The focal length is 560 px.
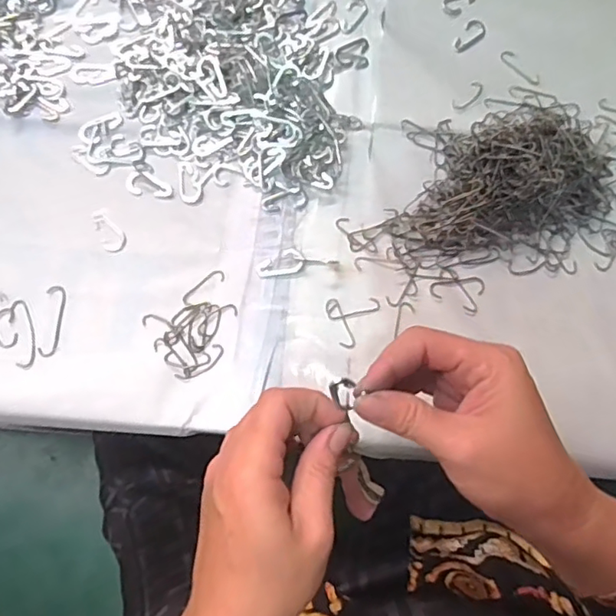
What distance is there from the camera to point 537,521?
9.99 inches

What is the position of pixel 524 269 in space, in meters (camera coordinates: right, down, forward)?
(0.169, -0.030, 0.439)

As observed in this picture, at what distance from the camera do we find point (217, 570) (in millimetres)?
246

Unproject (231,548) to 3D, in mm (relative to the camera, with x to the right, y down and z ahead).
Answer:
(-33, 103, 241)

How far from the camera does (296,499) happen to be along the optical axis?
10.29 inches

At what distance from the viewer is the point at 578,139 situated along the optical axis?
43.9 cm

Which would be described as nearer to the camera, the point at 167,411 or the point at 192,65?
the point at 167,411

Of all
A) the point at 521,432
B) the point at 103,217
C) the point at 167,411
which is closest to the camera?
the point at 521,432

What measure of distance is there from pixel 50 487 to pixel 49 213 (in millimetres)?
883

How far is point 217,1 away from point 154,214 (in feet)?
0.652

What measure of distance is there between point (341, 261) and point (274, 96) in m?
0.147

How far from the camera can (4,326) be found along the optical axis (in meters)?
0.414

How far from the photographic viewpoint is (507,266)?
438 mm

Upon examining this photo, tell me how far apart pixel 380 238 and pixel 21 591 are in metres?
1.095

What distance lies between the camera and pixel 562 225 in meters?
0.446

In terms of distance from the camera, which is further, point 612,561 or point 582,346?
point 582,346

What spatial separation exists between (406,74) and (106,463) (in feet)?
2.196

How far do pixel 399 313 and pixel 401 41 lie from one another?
0.252m

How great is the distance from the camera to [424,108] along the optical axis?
1.556 ft

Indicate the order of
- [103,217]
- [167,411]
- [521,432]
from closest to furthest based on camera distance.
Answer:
[521,432] < [167,411] < [103,217]

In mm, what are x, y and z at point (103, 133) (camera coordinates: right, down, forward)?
(-168, -143, 458)

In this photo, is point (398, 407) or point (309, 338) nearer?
point (398, 407)

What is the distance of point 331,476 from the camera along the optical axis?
0.271m
